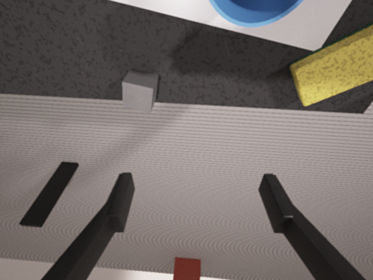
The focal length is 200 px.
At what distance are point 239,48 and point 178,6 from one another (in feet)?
0.320

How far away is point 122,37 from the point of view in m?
0.279

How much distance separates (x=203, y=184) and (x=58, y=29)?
1.464 metres

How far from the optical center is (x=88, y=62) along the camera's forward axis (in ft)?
1.010

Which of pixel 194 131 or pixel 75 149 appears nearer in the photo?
pixel 194 131

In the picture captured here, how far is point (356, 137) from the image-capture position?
3.799 ft

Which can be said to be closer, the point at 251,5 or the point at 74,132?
the point at 251,5

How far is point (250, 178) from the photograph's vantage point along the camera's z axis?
1.505 metres

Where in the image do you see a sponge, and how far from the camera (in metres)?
[338, 65], 0.256 metres

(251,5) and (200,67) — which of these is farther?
(200,67)

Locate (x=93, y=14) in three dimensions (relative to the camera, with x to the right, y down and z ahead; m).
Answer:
(-0.123, -0.166, 0.261)

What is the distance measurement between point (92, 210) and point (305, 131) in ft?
6.982

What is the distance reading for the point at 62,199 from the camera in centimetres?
198.1

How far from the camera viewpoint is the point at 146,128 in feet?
4.057

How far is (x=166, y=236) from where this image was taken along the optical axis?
2467 mm

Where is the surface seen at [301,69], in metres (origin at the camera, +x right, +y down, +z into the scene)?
(0.154, -0.095, 0.263)

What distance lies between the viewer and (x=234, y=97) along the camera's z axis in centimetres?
33.1

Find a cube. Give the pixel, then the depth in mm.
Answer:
[139, 90], 285 mm

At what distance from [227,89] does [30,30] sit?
30.2 centimetres
